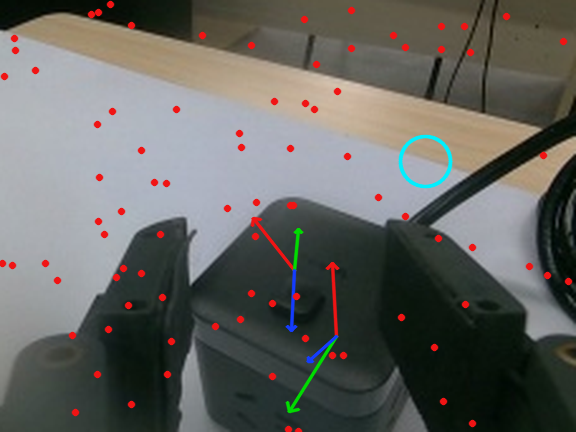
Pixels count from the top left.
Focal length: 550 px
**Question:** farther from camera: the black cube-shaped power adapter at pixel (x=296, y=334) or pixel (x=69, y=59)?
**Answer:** Pixel (x=69, y=59)

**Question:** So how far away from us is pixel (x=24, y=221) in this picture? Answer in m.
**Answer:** 0.262 metres

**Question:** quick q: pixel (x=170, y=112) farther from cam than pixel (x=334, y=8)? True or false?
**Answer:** False

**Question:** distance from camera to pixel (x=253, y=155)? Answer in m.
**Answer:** 0.304 metres

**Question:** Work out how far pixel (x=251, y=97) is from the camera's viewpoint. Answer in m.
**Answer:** 0.398 metres

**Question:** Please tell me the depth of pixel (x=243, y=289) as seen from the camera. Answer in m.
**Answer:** 0.152 metres

